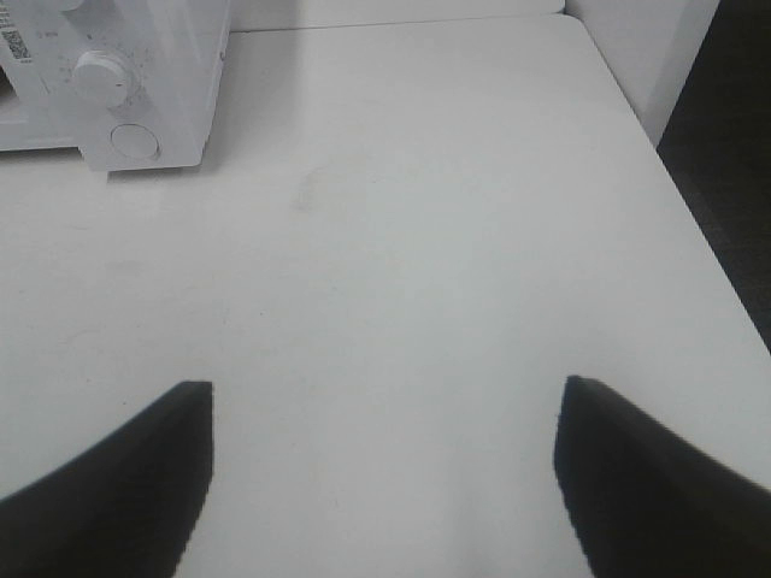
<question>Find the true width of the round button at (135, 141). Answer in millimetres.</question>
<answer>35</answer>
